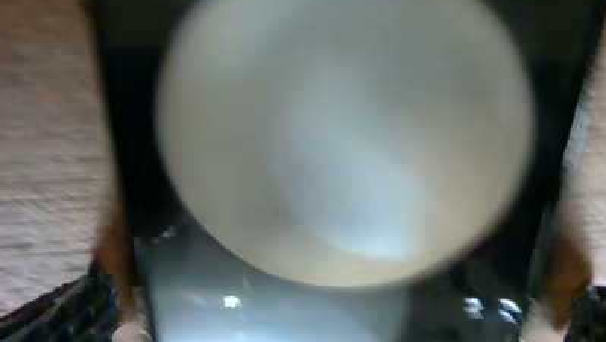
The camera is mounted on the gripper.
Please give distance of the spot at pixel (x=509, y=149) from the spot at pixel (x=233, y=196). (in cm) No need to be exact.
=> Close to 5cm.
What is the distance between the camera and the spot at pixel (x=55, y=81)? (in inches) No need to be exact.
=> That's 3in.
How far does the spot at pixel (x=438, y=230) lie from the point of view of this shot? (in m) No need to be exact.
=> Somewhere near 0.09m.
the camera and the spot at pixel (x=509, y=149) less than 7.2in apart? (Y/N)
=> Y.
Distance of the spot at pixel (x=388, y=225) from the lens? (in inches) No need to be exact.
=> Somewhere near 4in.
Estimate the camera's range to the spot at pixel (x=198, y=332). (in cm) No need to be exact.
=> Maybe 11cm.
